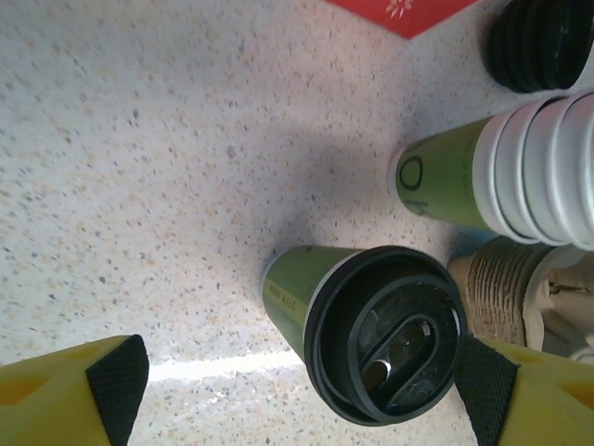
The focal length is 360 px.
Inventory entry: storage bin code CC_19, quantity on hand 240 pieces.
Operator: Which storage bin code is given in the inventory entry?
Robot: The storage bin code is CC_19.
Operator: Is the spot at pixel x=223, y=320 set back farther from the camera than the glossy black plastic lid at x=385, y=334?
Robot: Yep
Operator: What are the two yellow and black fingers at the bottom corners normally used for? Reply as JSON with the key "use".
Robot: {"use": "gripping and picking up objects"}
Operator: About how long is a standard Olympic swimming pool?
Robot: A standard Olympic swimming pool is 50 metres long.
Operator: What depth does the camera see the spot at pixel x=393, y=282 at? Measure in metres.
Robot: 0.159 meters
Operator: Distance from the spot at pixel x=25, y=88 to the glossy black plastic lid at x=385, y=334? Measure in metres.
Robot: 0.232 meters
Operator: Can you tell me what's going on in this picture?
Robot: A gripper is held over a speckled white surface with a lidded green paper cup on it, next to a stack of more cups, some black lids and a stack of brown cardboard items.
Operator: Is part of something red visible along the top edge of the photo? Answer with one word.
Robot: Yes
